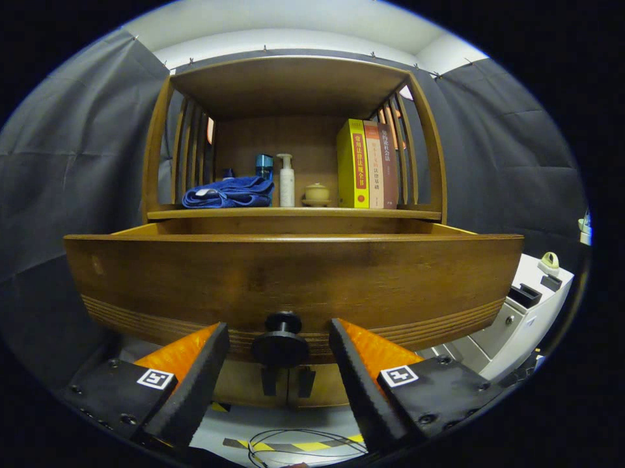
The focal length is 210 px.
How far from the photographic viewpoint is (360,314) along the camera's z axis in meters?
0.161

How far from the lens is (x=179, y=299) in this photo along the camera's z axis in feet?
0.475

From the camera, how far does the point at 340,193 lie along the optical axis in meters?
0.633

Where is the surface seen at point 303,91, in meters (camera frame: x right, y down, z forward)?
(-0.004, -0.450, 0.460)

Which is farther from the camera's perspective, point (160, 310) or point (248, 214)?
point (248, 214)

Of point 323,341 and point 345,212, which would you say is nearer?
point 323,341

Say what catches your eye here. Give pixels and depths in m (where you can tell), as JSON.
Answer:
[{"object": "towel", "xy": [229, 193], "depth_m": 0.386}, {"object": "tabletop", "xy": [294, 212], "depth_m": 0.316}, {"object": "drawer knob", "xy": [280, 342]}]

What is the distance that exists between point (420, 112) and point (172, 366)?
541mm

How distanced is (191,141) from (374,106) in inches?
21.70

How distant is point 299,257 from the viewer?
0.144 meters

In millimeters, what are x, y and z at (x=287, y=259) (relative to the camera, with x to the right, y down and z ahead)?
(-17, 20, 143)

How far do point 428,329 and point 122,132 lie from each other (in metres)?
1.209

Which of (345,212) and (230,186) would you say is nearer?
(345,212)

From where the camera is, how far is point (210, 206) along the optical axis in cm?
40.1

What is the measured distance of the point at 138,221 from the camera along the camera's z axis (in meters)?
0.766

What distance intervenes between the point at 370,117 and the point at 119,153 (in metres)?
1.030

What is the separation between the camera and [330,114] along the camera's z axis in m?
0.619

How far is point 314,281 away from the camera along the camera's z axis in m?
0.149
